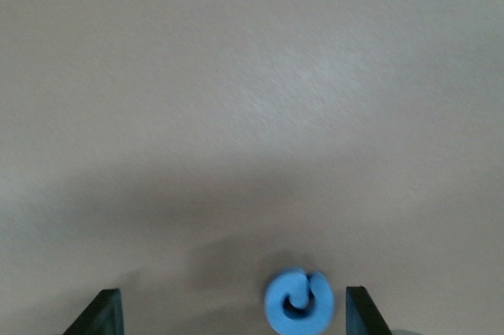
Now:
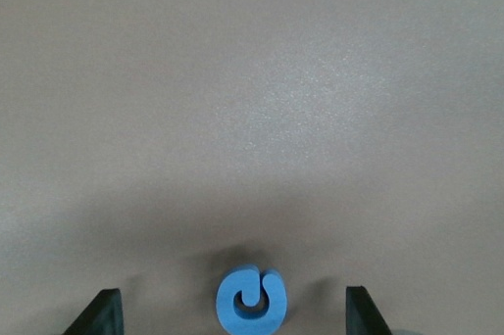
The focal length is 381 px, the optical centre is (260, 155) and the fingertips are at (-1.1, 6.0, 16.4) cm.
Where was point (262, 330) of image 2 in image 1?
[309, 330]
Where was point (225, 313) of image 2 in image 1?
[274, 315]
